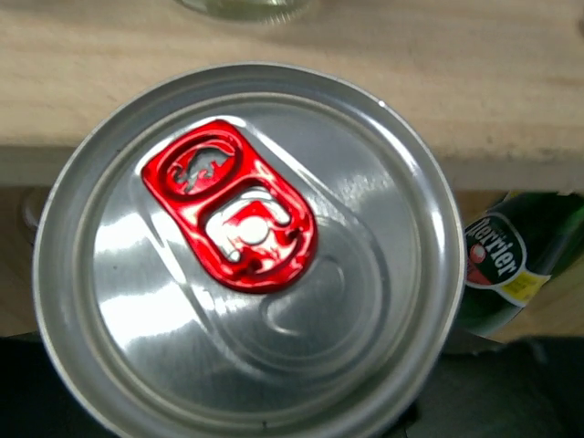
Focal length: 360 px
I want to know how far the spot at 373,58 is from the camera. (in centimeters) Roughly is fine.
11
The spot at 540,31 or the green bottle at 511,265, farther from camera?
green bottle at 511,265
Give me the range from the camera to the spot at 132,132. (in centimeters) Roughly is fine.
7
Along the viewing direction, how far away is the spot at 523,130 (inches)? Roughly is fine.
4
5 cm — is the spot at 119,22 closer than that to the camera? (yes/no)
No.
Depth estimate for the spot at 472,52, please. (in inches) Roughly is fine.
5
